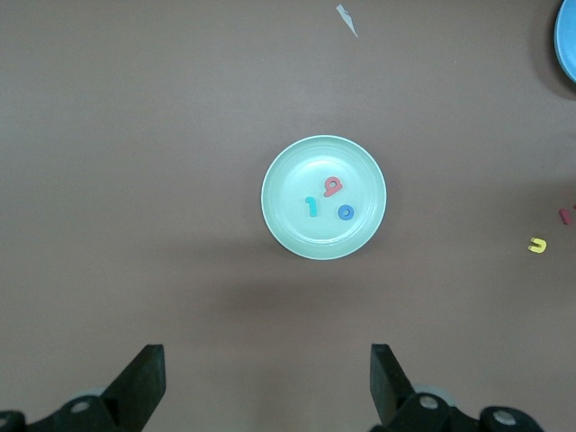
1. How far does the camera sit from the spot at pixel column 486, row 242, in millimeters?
592 millimeters
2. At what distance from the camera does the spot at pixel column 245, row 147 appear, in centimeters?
56.0 centimeters
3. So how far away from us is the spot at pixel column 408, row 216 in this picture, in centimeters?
58.2 centimeters
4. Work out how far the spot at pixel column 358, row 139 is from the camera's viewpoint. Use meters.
0.561 meters
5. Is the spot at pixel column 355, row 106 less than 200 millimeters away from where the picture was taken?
no
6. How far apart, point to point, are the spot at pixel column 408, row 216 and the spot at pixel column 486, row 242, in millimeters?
145 millimeters
